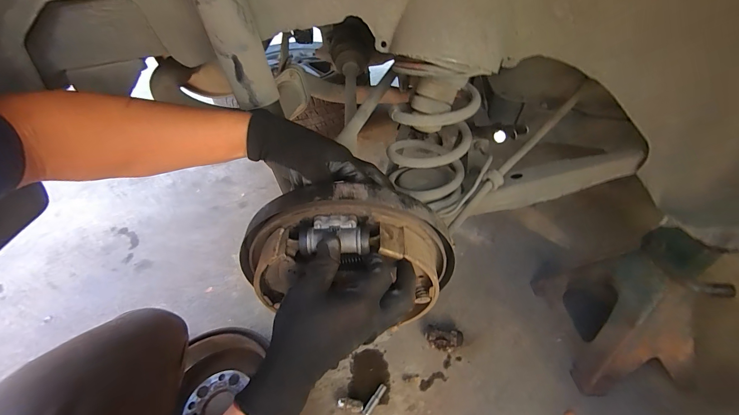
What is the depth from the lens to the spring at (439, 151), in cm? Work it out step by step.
Opposite edges: (469, 83), (422, 202)
True size across the view ≈ 19.5 cm
Apparent size = √((469 − 422)² + (202 − 83)²) = 128 px
Focal length ≈ 320 px
Depth = focal length × true size ÷ apparent size = 320 × 19.5 ÷ 128 = 48.8 cm
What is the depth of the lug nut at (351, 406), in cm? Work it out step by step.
Opposite edges: (337, 400), (363, 408)
True size across the view ≈ 5.3 cm
Apparent size = √((363 − 337)² + (408 − 400)²) = 27 px
Depth = focal length × true size ÷ apparent size = 320 × 5.3 ÷ 27 = 62.8 cm
